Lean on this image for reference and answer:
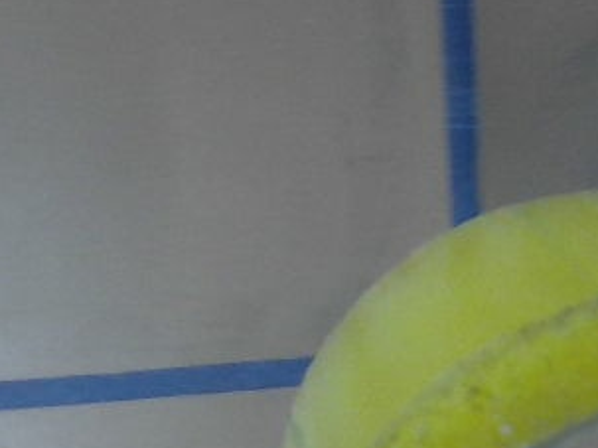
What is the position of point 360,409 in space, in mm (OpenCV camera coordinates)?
(8, 25, 122)

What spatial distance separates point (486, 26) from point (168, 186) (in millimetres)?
110

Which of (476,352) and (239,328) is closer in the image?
(476,352)

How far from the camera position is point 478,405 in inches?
4.23

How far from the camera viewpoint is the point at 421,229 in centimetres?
29.3

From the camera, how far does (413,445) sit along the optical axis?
0.109 m

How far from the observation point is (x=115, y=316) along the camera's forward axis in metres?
0.291

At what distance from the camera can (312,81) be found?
11.04 inches

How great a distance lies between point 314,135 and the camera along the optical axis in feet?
0.932

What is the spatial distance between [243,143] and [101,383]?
0.091m

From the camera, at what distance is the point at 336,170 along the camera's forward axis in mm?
287

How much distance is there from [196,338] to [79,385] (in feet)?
0.134

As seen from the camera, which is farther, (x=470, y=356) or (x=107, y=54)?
(x=107, y=54)

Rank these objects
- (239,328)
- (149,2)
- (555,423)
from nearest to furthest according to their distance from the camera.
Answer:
(555,423)
(149,2)
(239,328)

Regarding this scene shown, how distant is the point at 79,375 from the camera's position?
0.294 m

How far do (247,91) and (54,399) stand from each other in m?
0.118

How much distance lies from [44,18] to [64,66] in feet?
0.049

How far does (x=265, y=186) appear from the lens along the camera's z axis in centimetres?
28.6

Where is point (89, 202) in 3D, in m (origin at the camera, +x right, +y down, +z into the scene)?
(-0.065, -0.007, 0.282)

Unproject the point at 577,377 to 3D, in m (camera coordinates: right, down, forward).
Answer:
(0.032, 0.018, 0.107)

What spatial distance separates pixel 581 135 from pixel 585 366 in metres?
0.198

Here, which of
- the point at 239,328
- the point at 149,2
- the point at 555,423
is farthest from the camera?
the point at 239,328
